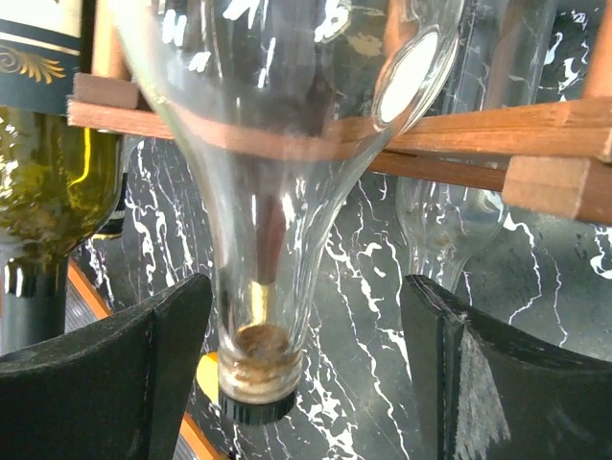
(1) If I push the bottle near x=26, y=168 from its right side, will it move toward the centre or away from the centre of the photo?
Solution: Away from the centre.
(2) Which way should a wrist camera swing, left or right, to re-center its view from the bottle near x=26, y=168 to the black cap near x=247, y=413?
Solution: Right.
